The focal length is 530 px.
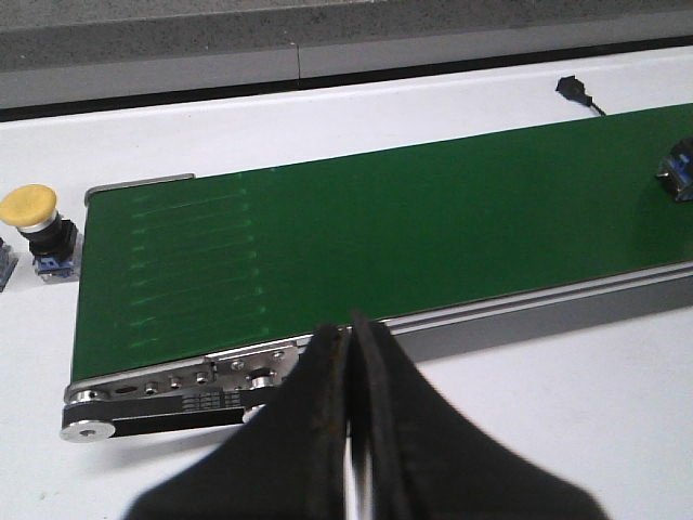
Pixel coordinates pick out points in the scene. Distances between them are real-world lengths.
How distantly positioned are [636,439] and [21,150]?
0.573 m

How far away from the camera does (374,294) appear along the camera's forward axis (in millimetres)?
338

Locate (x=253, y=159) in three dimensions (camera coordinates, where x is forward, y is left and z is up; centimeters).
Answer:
(51.2, 9.0, 7.3)

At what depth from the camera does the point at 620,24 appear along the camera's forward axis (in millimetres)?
607

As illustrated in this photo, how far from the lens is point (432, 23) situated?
1.785 feet

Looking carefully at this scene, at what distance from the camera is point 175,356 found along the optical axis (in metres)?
0.310

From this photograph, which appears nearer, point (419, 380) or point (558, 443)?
point (419, 380)

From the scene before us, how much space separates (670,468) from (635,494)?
0.103 feet

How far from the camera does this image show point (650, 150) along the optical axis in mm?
421

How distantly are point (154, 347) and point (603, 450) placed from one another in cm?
29.0

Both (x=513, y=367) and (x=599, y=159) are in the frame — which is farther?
(x=599, y=159)

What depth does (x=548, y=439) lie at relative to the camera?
13.78 inches

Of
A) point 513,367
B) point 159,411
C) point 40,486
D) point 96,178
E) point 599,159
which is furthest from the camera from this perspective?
point 96,178

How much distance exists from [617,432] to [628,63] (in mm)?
447

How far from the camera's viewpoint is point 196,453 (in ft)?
1.126

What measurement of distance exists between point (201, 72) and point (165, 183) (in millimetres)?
199

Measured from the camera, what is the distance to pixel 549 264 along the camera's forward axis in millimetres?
353

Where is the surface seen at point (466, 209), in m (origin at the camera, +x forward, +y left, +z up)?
(0.383, -0.086, 0.019)

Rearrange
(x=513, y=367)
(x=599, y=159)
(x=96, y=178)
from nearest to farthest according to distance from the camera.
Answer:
1. (x=513, y=367)
2. (x=599, y=159)
3. (x=96, y=178)

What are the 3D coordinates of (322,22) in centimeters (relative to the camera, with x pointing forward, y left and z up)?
(52.0, 2.5, 20.8)

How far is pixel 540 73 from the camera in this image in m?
0.603

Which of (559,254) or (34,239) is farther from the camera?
(34,239)

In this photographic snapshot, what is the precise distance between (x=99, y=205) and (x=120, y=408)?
0.157 meters
